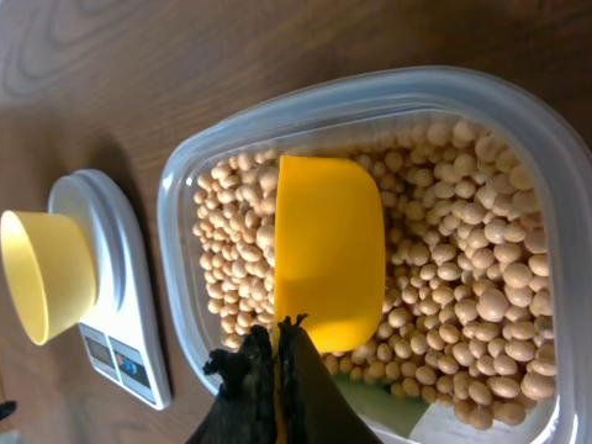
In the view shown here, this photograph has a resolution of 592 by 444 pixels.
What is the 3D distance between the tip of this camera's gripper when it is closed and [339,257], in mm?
39

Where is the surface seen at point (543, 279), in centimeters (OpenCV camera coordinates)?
(6.4, 1.5, 10.9)

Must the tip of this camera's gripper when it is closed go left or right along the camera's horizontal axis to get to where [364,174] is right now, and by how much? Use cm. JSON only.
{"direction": "right", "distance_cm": 2.9}

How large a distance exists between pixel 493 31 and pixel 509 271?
94 millimetres

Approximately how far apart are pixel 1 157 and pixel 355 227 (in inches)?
28.03

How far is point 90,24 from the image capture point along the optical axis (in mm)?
348

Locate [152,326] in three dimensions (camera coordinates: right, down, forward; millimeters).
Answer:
(-125, 91, 339)

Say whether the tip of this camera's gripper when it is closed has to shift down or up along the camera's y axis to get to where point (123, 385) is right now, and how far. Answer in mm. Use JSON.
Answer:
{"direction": "down", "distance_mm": 131}

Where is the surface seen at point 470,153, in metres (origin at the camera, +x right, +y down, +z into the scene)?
(0.048, -0.019, 0.115)

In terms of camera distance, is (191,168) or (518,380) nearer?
(518,380)

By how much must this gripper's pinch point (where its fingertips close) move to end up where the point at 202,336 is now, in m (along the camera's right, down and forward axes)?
(-0.036, 0.020, 0.092)

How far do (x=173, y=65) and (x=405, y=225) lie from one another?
0.22 metres

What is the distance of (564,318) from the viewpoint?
0.09 metres

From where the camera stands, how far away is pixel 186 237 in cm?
18.4

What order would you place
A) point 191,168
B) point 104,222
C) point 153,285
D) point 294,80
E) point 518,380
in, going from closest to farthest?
point 518,380 < point 191,168 < point 294,80 < point 104,222 < point 153,285

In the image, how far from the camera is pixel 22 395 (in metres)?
0.80

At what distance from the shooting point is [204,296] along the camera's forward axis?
189 millimetres

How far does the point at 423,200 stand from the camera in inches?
5.01

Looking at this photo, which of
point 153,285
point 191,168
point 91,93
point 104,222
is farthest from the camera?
point 91,93

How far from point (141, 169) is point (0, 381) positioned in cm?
97.8

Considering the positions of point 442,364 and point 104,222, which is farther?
point 104,222

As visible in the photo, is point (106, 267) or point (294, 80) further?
point (106, 267)

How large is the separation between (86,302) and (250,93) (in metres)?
0.23

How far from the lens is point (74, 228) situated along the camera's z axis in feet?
1.09

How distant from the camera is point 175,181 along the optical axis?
0.567 feet

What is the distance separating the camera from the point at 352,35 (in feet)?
0.62

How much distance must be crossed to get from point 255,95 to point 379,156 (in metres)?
0.12
